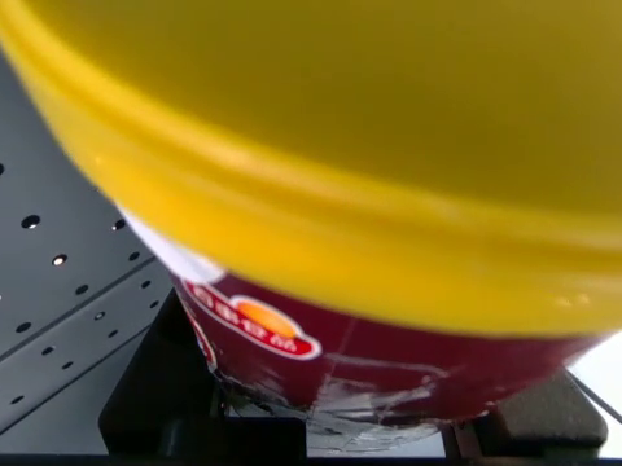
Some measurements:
Depth-wise, the spot at pixel <74, 310> or the spot at pixel <5, 258>: which comes first?
(A) the spot at pixel <74, 310> (B) the spot at pixel <5, 258>
-> B
Which one is closer to the lens, the spot at pixel <68, 220> or the spot at pixel <7, 157>, in this image?
(A) the spot at pixel <68, 220> (B) the spot at pixel <7, 157>
-> B
i need the depth for the spot at pixel <53, 385>
(A) 199 mm (B) 403 mm
-> A
